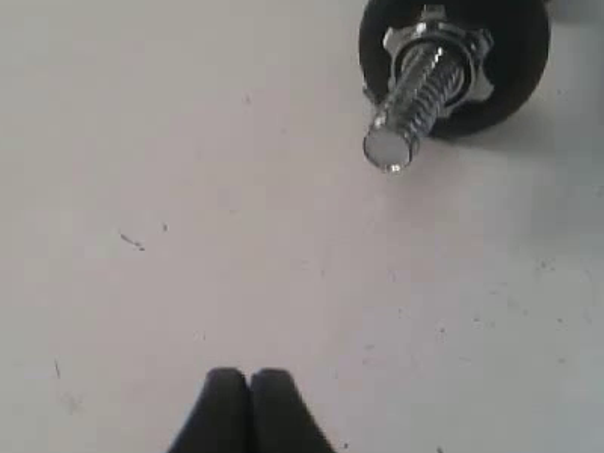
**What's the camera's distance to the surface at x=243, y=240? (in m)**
About 0.317 metres

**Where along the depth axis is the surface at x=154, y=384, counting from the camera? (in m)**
About 0.256 metres

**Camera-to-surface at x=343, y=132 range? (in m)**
About 0.389 metres

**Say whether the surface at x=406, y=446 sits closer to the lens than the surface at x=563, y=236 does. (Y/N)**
Y

